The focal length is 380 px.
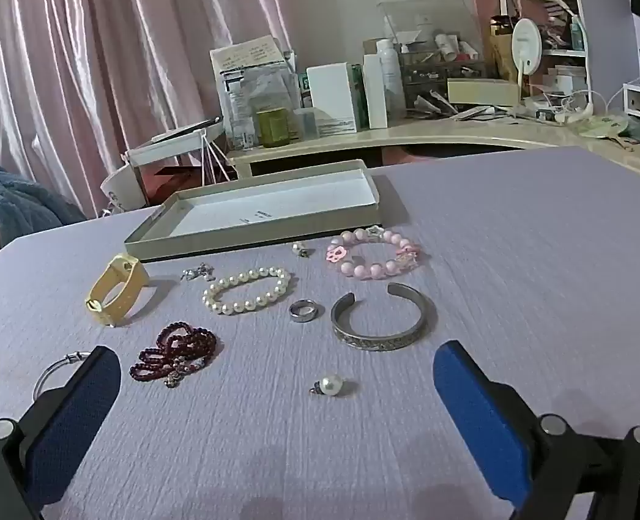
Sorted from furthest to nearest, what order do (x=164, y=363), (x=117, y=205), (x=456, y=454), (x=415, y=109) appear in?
(x=415, y=109) > (x=117, y=205) > (x=164, y=363) > (x=456, y=454)

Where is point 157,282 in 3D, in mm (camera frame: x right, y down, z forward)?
(-167, 25, 365)

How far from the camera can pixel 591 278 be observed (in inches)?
9.86

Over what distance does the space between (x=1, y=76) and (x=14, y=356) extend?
1.418 m

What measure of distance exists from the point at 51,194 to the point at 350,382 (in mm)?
1405

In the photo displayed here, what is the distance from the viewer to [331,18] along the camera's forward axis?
1.082m

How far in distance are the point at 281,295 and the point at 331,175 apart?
0.949ft

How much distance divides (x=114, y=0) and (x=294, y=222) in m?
1.215

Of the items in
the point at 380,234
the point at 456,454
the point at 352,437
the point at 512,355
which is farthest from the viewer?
the point at 380,234

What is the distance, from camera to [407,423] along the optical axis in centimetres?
18.4

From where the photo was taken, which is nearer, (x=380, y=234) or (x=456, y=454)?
(x=456, y=454)

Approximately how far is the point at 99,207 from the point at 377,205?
3.977ft

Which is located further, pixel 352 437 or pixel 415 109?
pixel 415 109

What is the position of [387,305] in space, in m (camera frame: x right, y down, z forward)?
(0.051, 0.034, 0.278)

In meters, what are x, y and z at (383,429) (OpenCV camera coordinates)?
(0.035, 0.089, 0.183)

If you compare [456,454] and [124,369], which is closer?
[456,454]

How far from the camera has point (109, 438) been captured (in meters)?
0.190

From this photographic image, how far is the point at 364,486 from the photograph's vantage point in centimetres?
15.5

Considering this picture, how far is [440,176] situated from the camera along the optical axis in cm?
50.8

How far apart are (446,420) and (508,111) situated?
3.278 ft

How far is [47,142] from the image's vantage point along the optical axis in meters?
1.086

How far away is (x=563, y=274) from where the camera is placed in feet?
0.862

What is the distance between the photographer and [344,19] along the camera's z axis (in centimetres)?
108.9
